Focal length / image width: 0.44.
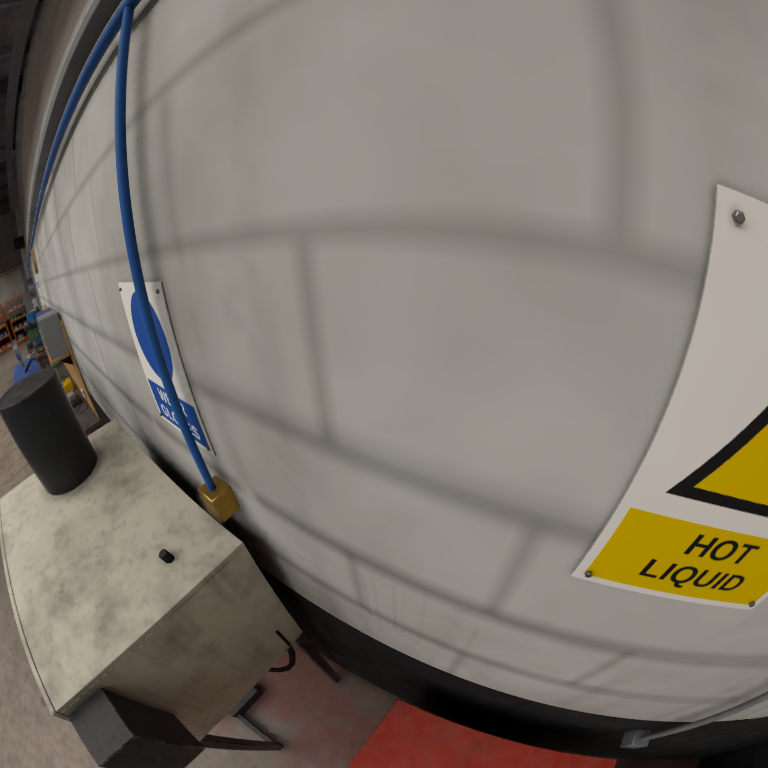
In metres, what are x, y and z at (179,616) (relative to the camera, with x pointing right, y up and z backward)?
(-0.377, -0.428, -0.435)

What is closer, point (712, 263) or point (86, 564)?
point (712, 263)

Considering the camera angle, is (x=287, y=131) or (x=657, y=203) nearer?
(x=657, y=203)

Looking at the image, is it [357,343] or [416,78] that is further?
[357,343]

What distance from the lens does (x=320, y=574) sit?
590mm

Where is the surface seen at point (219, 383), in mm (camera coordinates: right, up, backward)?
(-228, 1, -429)

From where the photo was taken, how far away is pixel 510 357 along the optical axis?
0.205m

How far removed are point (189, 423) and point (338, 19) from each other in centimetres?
64.5

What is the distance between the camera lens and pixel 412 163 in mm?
176

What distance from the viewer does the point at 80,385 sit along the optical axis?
2002 millimetres

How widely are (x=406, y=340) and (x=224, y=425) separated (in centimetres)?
37.2

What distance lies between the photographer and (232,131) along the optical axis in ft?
0.743

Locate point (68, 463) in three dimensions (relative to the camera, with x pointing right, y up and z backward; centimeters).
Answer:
(-85.7, -21.6, -61.1)

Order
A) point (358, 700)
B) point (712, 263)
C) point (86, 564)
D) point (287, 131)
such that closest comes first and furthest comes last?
1. point (712, 263)
2. point (287, 131)
3. point (86, 564)
4. point (358, 700)

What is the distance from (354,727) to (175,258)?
78.48 inches

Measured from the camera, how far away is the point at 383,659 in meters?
0.776

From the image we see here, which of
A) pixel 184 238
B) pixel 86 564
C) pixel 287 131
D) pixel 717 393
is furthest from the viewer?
pixel 86 564

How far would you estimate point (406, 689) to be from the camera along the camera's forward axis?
3.109 ft

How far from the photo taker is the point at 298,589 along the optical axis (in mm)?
761

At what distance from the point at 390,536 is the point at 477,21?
1.571 ft

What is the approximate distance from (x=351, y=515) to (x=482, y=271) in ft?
1.081

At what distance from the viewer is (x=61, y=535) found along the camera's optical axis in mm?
493

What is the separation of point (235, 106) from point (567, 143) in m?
0.276
